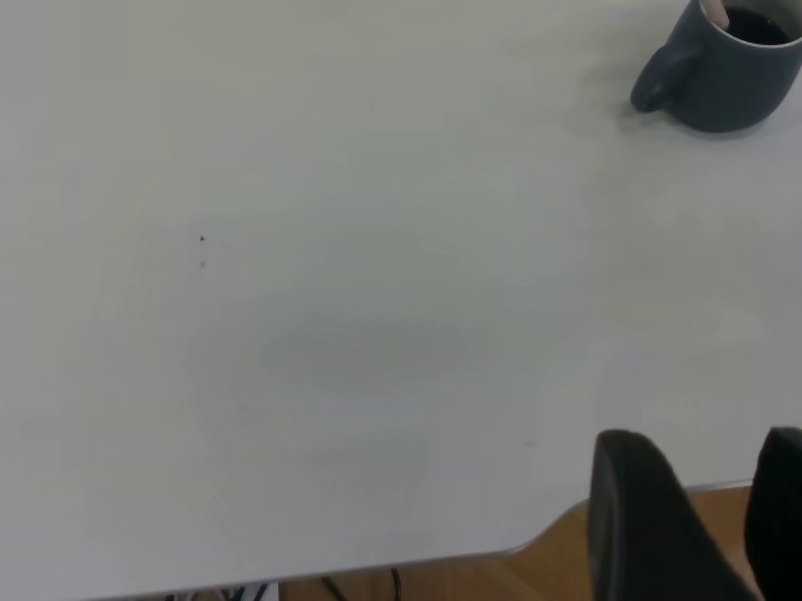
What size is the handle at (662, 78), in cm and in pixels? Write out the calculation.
Physical span ≈ 5.7 cm
Edges: (641, 111), (684, 45)
Apparent span = √((684 − 641)² + (111 − 45)²) = 79 px
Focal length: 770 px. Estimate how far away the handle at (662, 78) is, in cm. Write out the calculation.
Distance = focal length × physical span ÷ apparent span = 770 × 5.7 ÷ 79 = 55.6 cm
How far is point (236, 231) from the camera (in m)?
0.541
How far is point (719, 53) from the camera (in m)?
0.513
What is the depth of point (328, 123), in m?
0.582
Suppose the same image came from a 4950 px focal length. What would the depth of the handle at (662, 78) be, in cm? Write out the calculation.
Distance = focal length × physical span ÷ apparent span = 4950 × 5.7 ÷ 79 = 357.2 cm
